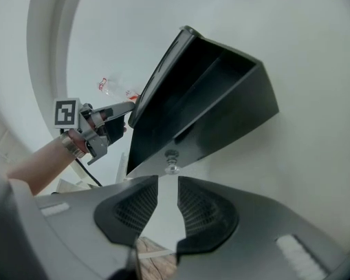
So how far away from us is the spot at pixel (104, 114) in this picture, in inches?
About 7.7 inches

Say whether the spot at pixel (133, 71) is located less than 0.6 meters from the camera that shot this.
Yes

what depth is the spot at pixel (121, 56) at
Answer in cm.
About 35.6 centimeters

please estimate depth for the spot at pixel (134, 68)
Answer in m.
About 0.419 meters

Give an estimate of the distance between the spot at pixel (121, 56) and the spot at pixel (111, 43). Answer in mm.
About 79 millimeters

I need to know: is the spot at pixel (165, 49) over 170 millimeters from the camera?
Yes

